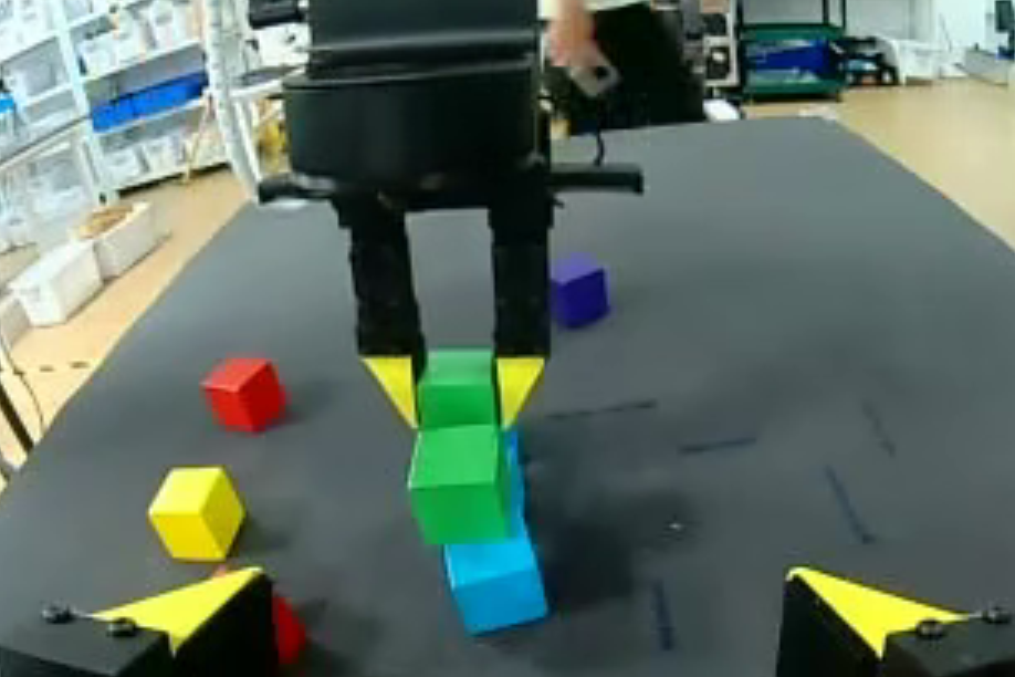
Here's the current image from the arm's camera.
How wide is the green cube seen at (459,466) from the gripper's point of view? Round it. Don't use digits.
Three centimetres.

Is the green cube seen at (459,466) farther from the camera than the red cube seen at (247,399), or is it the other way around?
The red cube.

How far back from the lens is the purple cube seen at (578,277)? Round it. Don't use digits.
Forty centimetres.

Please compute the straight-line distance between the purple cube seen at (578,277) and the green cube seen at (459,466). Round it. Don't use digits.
Nineteen centimetres.

